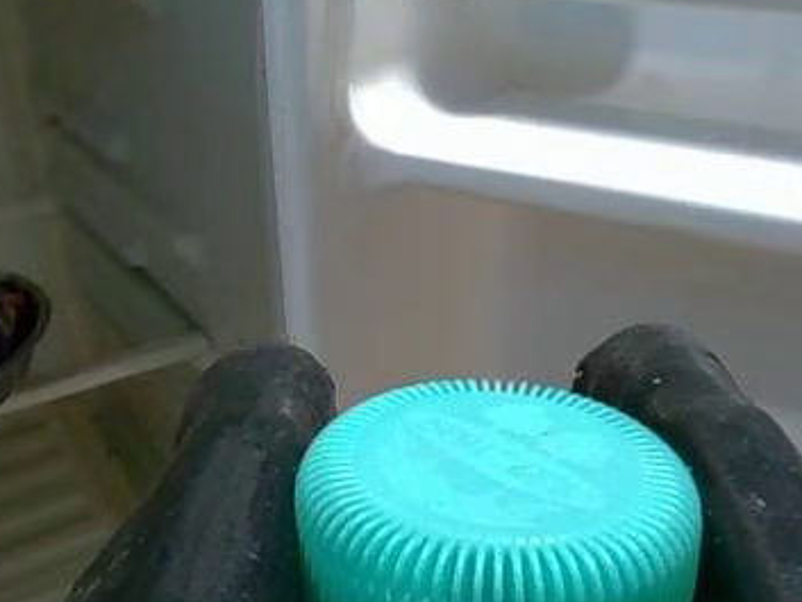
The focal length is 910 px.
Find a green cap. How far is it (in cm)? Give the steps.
Position in the image: (500, 532)
Edge pixels: (305, 577), (694, 577)
Span in pixels = 694 - 305 = 389 px
Real span ≈ 2.8 cm
Depth = focal length × real span / span in pixels = 910 × 2.8 / 389 = 6.6 cm
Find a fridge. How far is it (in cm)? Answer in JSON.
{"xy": [410, 82], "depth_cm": 21.9}
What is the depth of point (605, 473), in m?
0.069
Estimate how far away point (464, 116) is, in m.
0.208
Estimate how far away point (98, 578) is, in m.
0.063
